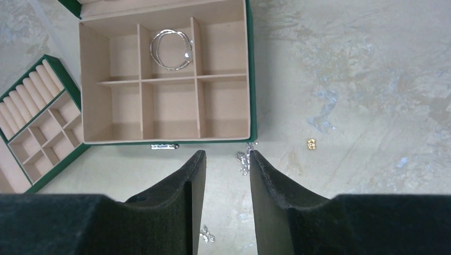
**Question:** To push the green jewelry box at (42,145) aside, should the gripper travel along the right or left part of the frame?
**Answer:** Left

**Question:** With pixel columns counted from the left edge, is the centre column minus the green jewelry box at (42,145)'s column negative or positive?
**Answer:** Positive

